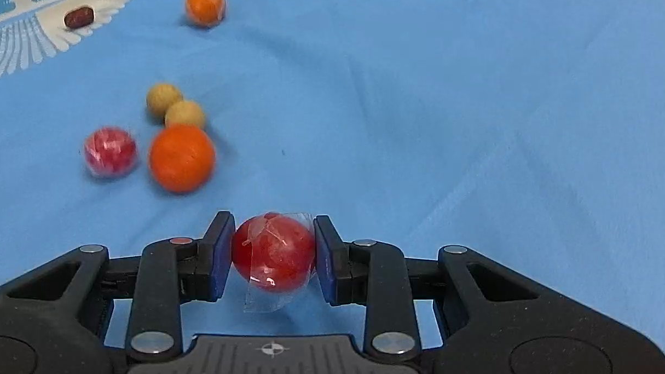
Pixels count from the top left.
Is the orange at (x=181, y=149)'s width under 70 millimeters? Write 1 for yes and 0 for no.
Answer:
1
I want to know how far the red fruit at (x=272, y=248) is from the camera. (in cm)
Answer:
12.3 centimeters
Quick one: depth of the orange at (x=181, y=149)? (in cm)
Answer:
20.8 centimeters
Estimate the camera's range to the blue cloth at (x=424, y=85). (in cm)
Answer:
26.9 centimeters
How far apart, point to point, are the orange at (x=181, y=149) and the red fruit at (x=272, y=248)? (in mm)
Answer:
101 millimeters
